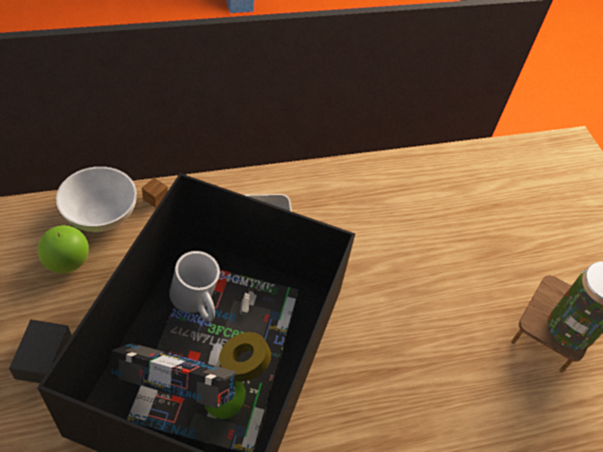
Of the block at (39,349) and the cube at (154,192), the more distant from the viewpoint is the cube.
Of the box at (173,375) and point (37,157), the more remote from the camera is point (37,157).
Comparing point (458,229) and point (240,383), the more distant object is point (458,229).
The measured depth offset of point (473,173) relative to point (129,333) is thirty centimetres.
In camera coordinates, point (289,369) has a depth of one hundred eight centimetres.
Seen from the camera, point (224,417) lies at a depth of ninety-three centimetres.
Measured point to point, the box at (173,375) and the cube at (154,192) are forty-three centimetres apart.
